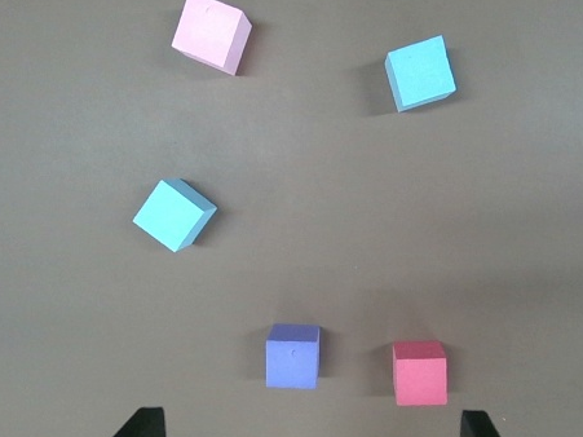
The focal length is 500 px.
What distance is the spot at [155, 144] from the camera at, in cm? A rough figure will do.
64 cm
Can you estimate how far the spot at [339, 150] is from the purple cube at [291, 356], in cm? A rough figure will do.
25 cm
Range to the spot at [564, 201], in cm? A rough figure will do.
59 cm
